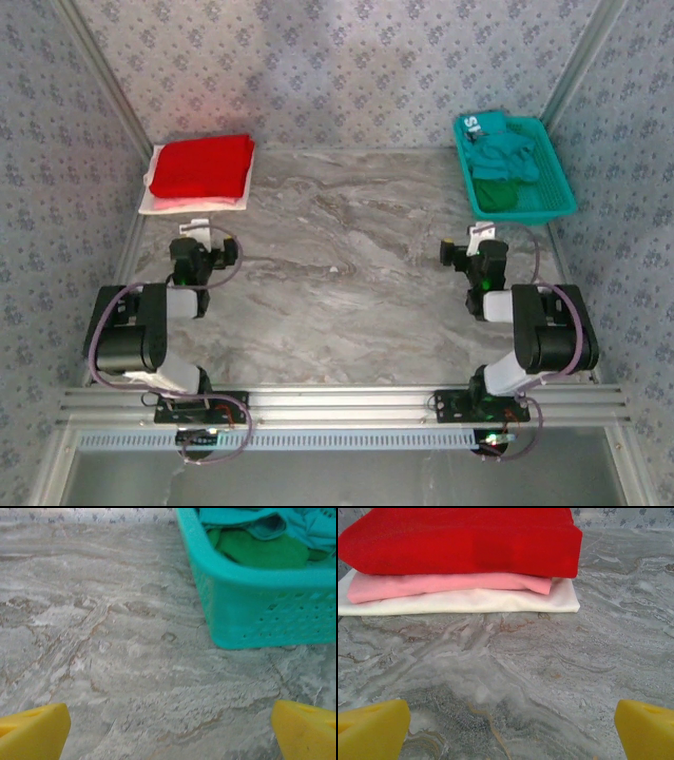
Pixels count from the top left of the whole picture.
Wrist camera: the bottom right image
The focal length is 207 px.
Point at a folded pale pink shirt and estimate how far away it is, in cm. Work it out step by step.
Position in the image: (443, 584)
Opposite edges: (349, 587), (550, 587)
Span in the image = 550 − 349 = 201 px
Actual span ≈ 22.4 cm
Depth = focal length × actual span / span in the image = 207 × 22.4 / 201 = 23.1 cm
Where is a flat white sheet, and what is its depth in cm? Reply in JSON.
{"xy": [469, 602], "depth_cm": 22.7}
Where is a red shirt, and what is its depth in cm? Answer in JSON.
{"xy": [464, 539], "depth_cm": 19.6}
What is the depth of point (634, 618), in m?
0.220
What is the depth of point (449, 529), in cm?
19.8
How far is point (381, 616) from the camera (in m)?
0.238
